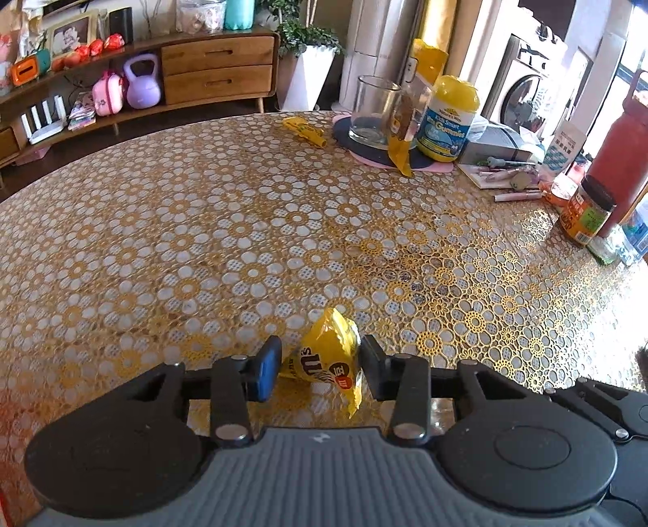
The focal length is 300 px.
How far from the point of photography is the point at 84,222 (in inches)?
8.75

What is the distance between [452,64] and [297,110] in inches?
32.57

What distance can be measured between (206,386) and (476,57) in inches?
64.14

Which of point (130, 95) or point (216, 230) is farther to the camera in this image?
point (130, 95)

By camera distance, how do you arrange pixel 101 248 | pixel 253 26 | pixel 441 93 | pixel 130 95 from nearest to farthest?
1. pixel 101 248
2. pixel 441 93
3. pixel 130 95
4. pixel 253 26

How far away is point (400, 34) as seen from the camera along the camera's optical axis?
1085 millimetres

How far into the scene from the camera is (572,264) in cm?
28.2

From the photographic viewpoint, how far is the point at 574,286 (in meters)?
0.258

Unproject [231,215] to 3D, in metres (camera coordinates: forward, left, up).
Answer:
(0.248, 0.076, 0.047)

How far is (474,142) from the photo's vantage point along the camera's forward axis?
0.343 meters

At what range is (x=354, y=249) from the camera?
0.242 meters

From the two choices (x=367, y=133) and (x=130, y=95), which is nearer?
(x=367, y=133)

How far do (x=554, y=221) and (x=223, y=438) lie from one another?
465 mm

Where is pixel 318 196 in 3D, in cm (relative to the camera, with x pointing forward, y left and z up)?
(27.7, 0.2, 6.8)

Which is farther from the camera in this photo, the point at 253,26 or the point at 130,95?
the point at 253,26

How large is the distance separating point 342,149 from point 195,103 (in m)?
1.187

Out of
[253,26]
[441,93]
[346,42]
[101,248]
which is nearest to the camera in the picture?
[101,248]

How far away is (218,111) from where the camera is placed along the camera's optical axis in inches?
53.91

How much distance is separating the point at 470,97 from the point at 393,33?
122.1 centimetres

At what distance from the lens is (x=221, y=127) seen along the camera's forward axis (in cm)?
34.8

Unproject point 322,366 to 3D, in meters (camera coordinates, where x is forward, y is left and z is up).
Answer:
(0.136, -0.001, -0.044)

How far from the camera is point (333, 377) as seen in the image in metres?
0.137

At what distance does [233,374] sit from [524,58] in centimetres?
189.8
